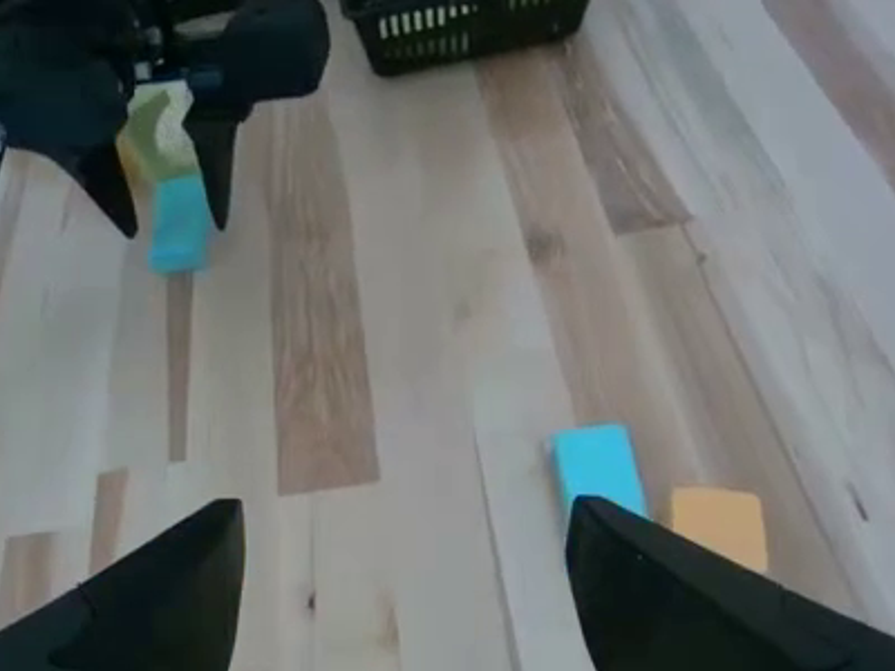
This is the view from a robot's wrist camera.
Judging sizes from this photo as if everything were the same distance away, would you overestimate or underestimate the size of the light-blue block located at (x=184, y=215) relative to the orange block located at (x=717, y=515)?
underestimate

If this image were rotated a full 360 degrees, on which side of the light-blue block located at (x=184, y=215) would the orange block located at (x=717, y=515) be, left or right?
right

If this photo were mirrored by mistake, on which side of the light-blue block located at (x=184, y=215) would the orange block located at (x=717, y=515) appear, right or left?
left

